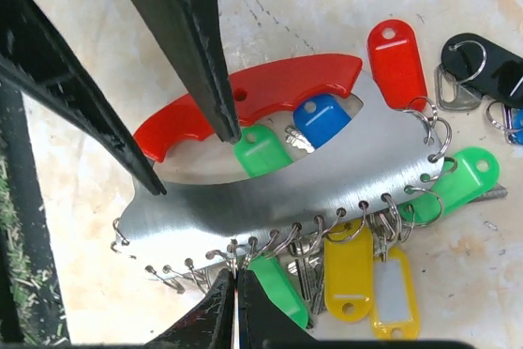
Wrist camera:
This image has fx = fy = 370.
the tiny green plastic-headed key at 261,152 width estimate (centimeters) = 2
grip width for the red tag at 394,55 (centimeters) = 2
